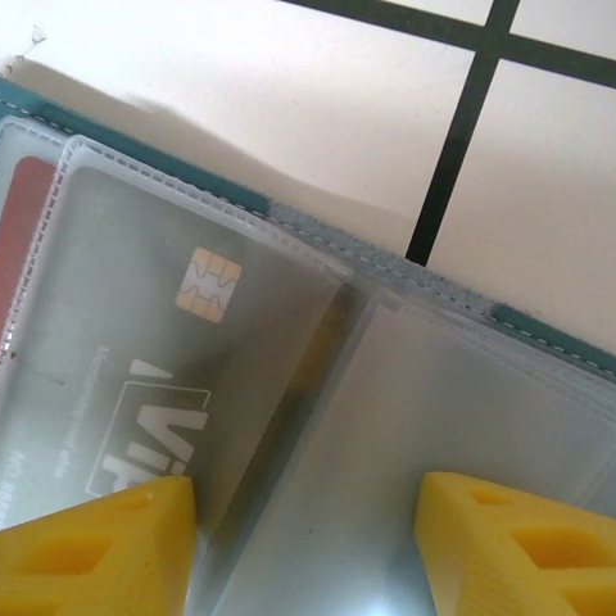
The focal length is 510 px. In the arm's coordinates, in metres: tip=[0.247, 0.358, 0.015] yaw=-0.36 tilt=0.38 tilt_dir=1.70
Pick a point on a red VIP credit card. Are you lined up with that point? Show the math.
Red VIP credit card: at (32, 179)
Going straight down, the gripper lands at: (309, 500)
Offset right in the picture: about -0.043 m
Offset up in the picture: about 0.058 m
Picture right, in the arm's axes = (cos(yaw), sin(yaw)) = (cos(-0.36), sin(-0.36)) = (0.936, -0.352)
Picture up, in the arm's axes = (-sin(yaw), cos(yaw)) = (0.352, 0.936)
Move = offset right * picture right + offset up * picture up = -0.043 * (0.936, -0.352) + 0.058 * (0.352, 0.936) = (-0.020, 0.069) m
Goal = tip + move = (0.247, 0.358) + (-0.020, 0.069) = (0.227, 0.427) m
Distance to move = sqrt((-0.020)^2 + 0.069^2) = 0.072 m
Lined up (within 0.02 m)? 0.072 >= 0.02, so no
